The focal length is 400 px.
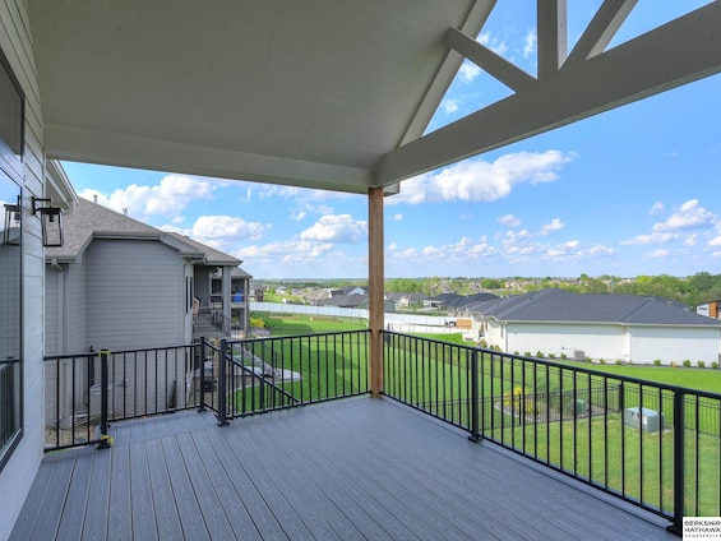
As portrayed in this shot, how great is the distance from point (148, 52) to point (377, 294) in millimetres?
3280

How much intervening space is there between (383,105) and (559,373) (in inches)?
117

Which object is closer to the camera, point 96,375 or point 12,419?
point 12,419

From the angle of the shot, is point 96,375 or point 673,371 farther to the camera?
point 96,375

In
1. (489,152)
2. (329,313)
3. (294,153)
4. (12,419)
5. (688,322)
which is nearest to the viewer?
(12,419)

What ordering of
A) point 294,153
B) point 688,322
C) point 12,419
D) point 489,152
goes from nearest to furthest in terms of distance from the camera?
point 12,419 → point 688,322 → point 489,152 → point 294,153

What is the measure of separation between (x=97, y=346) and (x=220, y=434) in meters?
4.33

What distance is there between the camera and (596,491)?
2719mm

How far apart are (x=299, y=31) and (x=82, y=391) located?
6308 mm

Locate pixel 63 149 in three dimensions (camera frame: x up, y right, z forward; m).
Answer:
(1.03, -2.54, 3.47)

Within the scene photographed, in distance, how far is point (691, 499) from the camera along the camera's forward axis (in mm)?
2727

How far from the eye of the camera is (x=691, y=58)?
208 centimetres

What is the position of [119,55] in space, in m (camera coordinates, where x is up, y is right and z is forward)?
(1.64, -1.83, 3.09)

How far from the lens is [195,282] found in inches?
357

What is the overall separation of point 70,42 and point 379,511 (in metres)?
3.91

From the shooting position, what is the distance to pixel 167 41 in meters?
3.07

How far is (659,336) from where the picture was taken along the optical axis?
2954mm

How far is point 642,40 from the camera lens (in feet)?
7.48

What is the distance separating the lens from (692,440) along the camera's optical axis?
99.1 inches

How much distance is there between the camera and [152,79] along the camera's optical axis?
3296 millimetres

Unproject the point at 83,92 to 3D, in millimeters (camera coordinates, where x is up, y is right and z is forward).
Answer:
(1425, -2214, 3248)

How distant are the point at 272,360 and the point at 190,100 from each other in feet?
9.29

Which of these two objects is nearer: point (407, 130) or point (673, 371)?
point (673, 371)
